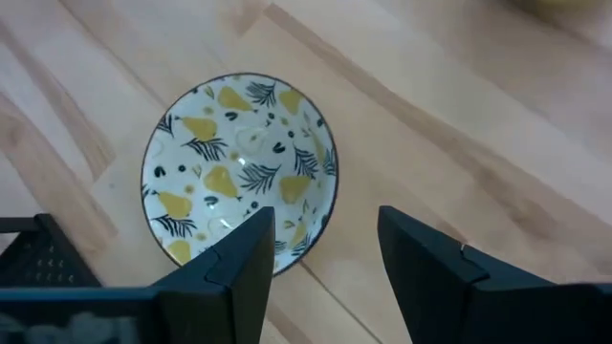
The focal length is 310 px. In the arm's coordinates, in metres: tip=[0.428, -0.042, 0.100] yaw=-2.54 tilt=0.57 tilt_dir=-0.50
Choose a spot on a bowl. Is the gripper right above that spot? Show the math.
Bowl: at (241, 157)
Going straight down, the gripper lands at: (363, 221)
Offset right in the image ≈ -0.083 m
Offset up in the image ≈ 0.045 m
Image right, in the arm's axes = (cos(yaw), sin(yaw)) = (cos(-2.54), sin(-2.54)) = (-0.824, -0.566)
Image up, in the arm's axes = (-sin(yaw), cos(yaw)) = (0.566, -0.824)
Move = offset right × image right + offset up × image up = -0.083 × (-0.824, -0.566) + 0.045 × (0.566, -0.824) = (0.094, 0.010) m
Target = tip + move = (0.428, -0.042) + (0.094, 0.010) = (0.522, -0.032) m
Length of the move = √(0.094² + 0.010²) = 0.095 m
Lined up (within 0.02 m)? 0.095 ≥ 0.02, so no
